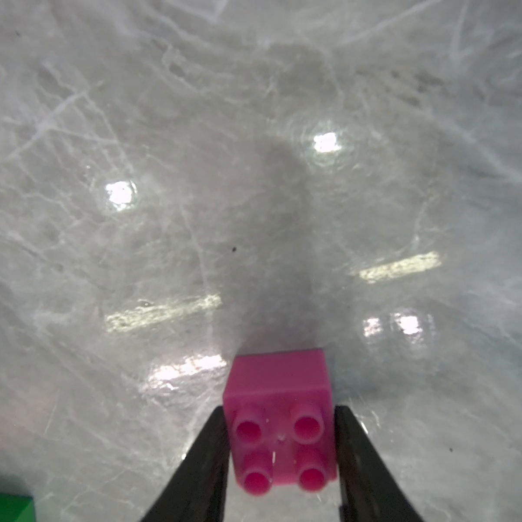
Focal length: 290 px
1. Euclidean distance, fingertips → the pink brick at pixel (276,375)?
approximately 1.7 centimetres
